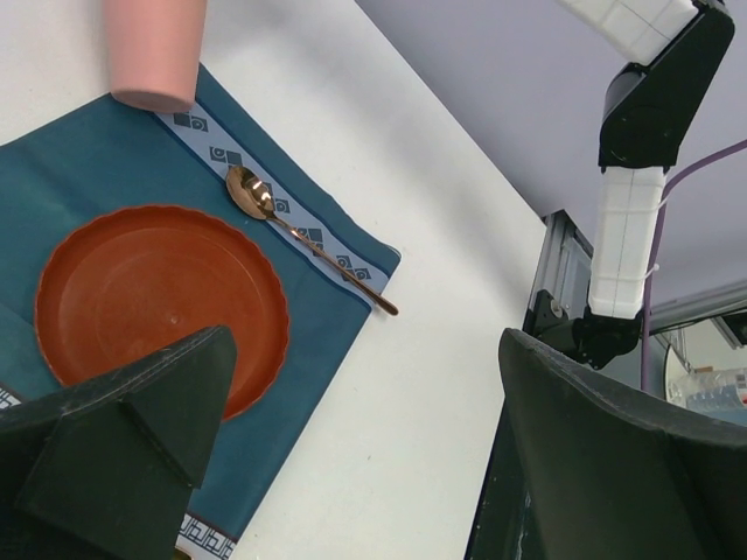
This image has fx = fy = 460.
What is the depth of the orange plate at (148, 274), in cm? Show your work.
Actual span ≈ 17.7 cm
Edges: (41, 279), (287, 330)
Apparent span = sqrt((287 - 41)^2 + (330 - 279)^2) = 251 px
Depth = focal length * actual span / apparent span = 460 * 17.7 / 251 = 32.4 cm
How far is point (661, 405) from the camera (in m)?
0.08
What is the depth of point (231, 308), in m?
0.38
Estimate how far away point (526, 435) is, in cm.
12.1
